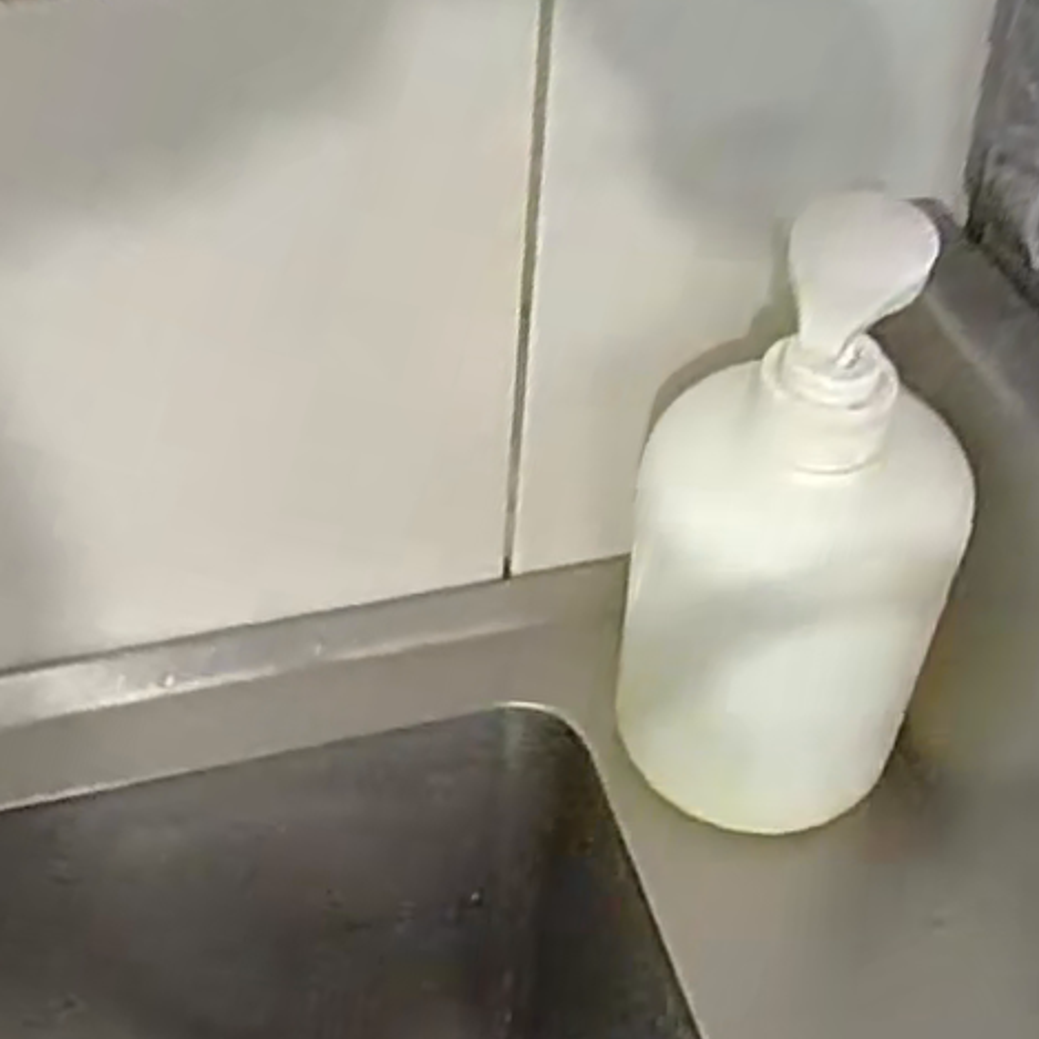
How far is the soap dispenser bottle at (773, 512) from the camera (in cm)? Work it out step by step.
Edge pixels: (907, 198), (700, 821)
True size ≈ 18.4 cm
Apparent size = √((907 − 700)² + (821 − 198)²) = 656 px
Focal length ≈ 1410 px
Distance = focal length × true size / apparent size = 1410 × 18.4 / 656 = 39.5 cm
